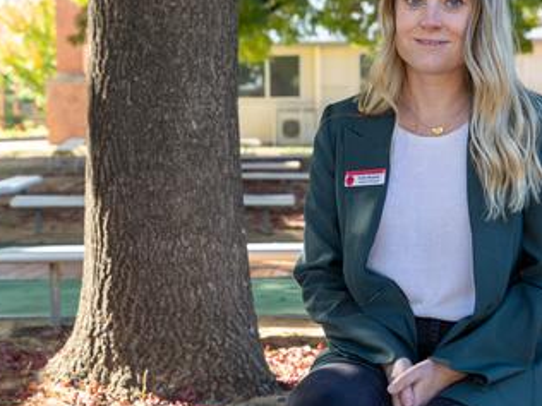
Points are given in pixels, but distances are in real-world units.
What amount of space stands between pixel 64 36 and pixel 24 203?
73.4 feet

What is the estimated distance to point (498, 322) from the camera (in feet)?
9.74

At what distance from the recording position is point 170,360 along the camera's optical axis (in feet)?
17.3

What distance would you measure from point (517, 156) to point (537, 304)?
357mm

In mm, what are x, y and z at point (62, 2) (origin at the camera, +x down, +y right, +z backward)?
(-5240, -5441, -32844)

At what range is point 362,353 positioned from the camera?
3095 millimetres

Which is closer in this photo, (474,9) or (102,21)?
(474,9)

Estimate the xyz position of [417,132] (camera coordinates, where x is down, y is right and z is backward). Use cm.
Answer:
(-18, 38, -320)

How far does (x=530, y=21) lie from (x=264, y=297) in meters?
11.6

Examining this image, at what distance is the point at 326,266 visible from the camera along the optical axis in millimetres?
3261

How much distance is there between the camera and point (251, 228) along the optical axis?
12.5m

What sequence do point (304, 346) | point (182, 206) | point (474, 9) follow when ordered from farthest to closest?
point (304, 346) → point (182, 206) → point (474, 9)

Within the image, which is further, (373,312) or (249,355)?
(249,355)

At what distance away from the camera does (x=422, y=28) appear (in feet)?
10.2

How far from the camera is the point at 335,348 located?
3.19m

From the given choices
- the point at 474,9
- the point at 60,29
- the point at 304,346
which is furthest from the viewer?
the point at 60,29

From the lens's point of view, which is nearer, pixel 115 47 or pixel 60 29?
pixel 115 47

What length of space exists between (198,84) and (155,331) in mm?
1053

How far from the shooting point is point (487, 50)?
10.1 ft

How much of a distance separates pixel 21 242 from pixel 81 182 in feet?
22.5

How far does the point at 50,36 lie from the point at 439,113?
42.2 metres

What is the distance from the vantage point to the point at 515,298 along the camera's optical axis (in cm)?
303

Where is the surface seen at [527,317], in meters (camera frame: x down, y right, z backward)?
(0.27, 0.61, -2.98)
